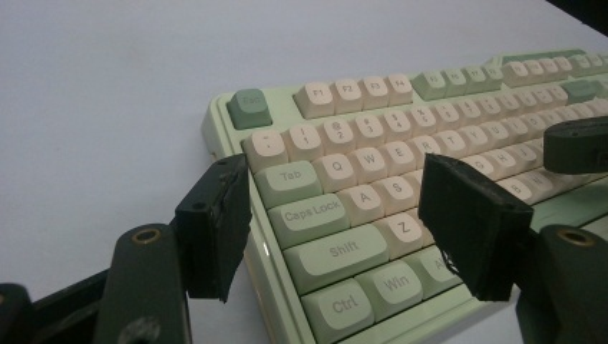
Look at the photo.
[INFO] pixel x=174, y=273 distance from lens (centimeters): 5.9
[INFO] pixel x=240, y=258 z-depth (centimeters): 8.7
[INFO] range pixel x=233, y=89 to pixel x=509, y=218 (centimeters): 19.4
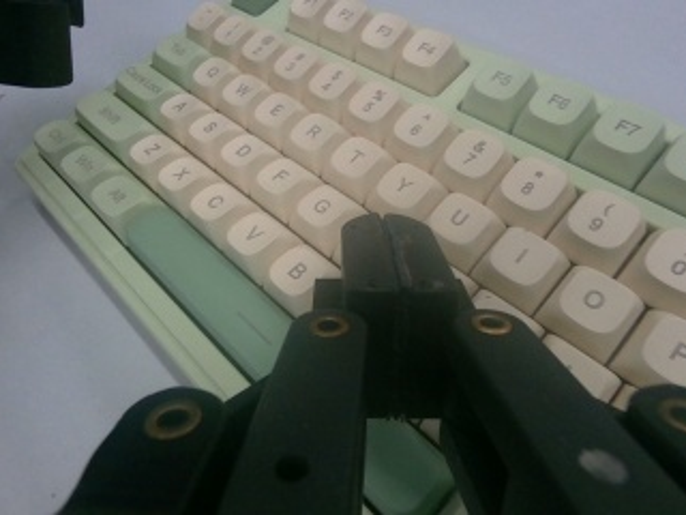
[INFO] pixel x=69, y=316 distance from lens (centimeters): 16.2
[INFO] pixel x=22, y=483 z-depth (centimeters): 13.5
[INFO] range pixel x=31, y=271 to pixel x=22, y=483 (centimeters): 7.7
